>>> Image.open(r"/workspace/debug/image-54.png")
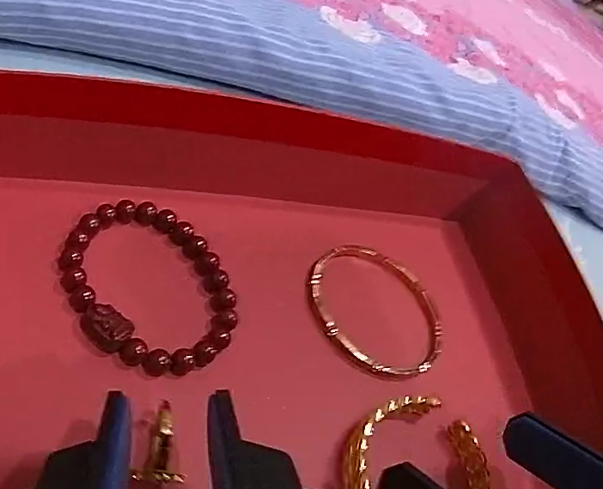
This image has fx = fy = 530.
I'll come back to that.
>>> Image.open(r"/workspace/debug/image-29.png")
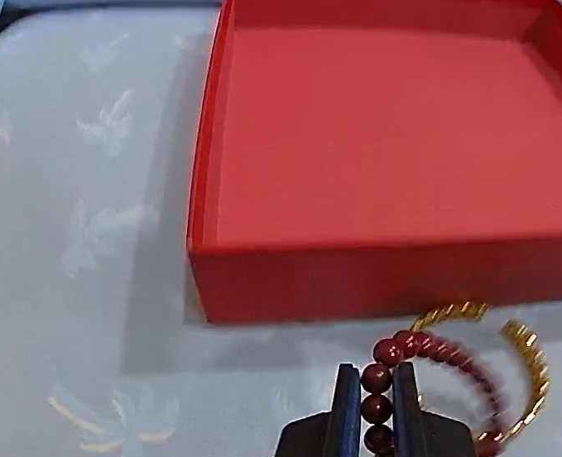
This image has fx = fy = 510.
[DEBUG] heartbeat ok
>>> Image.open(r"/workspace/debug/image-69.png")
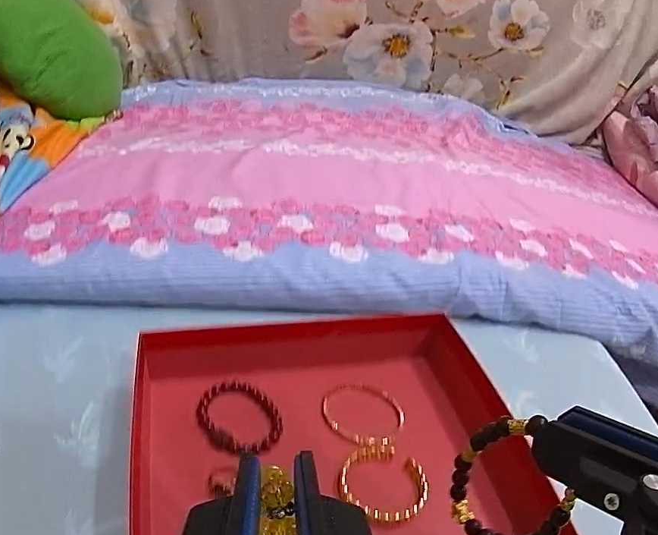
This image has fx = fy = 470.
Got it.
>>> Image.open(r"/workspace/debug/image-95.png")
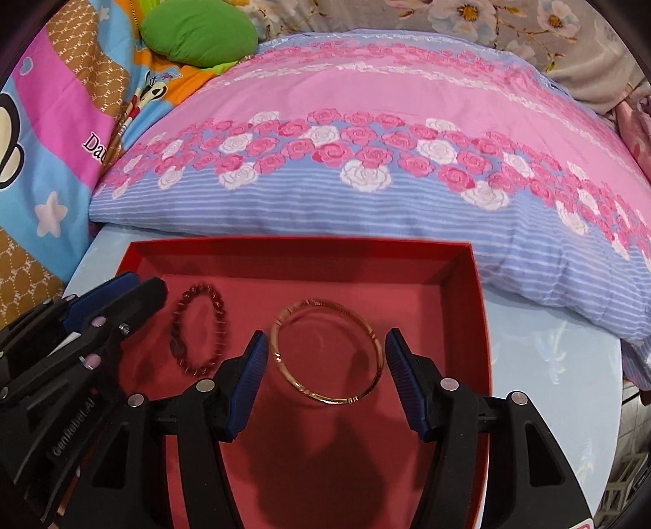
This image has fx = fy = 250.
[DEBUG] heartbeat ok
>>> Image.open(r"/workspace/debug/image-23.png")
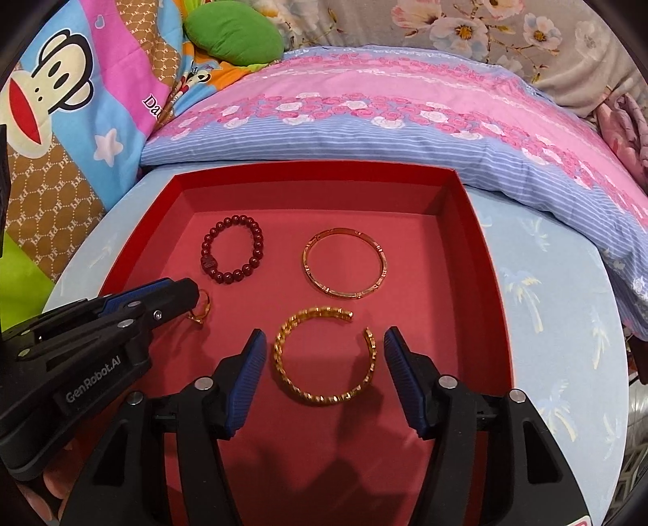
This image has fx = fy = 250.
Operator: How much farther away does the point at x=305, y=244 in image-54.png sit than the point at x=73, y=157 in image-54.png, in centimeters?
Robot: Roughly 4.0 centimetres
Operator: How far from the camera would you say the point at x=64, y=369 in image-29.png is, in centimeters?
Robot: Roughly 18.0 centimetres
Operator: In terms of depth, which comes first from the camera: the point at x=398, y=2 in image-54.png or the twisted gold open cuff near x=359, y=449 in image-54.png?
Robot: The twisted gold open cuff near x=359, y=449 in image-54.png
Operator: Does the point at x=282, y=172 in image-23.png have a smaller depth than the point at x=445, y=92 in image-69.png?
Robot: Yes
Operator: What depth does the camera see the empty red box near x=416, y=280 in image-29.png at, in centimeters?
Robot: Roughly 17.1 centimetres
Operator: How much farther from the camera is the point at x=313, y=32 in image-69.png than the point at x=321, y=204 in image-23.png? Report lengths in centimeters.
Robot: 80.9 centimetres
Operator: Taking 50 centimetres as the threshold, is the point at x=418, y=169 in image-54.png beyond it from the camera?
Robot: No
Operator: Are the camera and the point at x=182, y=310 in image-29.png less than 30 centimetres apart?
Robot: Yes
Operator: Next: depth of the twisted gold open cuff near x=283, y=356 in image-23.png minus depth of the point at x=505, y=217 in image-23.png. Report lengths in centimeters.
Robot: Roughly -4.7 centimetres
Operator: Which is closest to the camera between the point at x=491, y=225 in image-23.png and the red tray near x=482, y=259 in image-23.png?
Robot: The red tray near x=482, y=259 in image-23.png
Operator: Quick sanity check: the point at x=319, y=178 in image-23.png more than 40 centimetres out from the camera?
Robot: No
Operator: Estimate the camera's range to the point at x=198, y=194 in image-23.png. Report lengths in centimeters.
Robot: Roughly 20.4 centimetres
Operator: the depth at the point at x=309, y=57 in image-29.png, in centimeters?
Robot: Roughly 31.3 centimetres
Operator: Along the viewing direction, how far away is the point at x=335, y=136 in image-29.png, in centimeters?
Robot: Roughly 26.3 centimetres
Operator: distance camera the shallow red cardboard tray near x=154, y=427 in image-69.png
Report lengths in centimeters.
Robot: Roughly 29.2 centimetres
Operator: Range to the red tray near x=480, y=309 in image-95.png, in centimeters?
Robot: Roughly 10.4 centimetres
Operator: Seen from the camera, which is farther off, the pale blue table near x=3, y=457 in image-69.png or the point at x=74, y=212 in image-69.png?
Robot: The point at x=74, y=212 in image-69.png
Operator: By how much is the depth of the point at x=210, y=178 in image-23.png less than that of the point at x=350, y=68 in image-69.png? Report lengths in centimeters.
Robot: 89.5 centimetres
